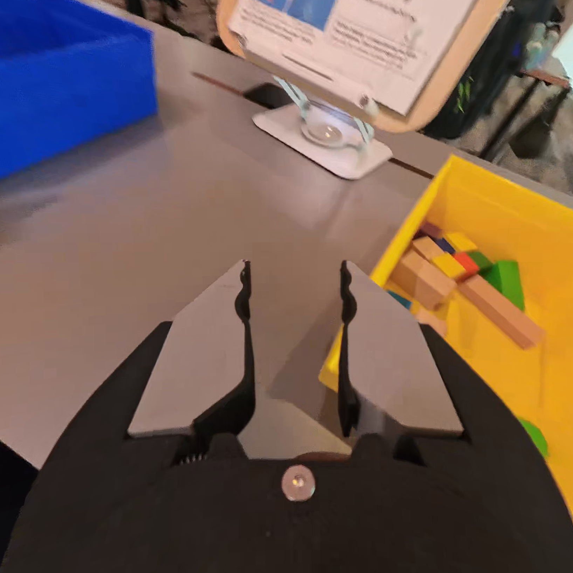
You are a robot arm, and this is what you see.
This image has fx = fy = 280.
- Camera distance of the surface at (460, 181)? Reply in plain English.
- 330 mm or so.
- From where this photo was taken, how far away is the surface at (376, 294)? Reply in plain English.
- That's 106 mm.
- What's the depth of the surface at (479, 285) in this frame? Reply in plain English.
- Its depth is about 323 mm.
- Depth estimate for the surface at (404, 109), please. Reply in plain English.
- The surface at (404, 109) sits about 325 mm away.
